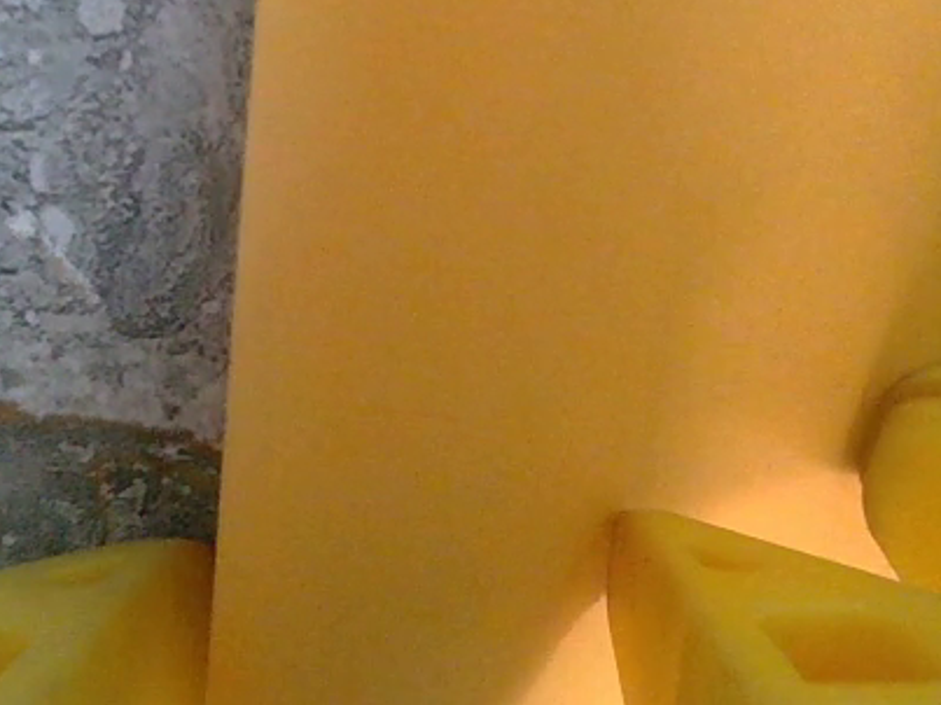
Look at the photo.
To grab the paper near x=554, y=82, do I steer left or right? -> right
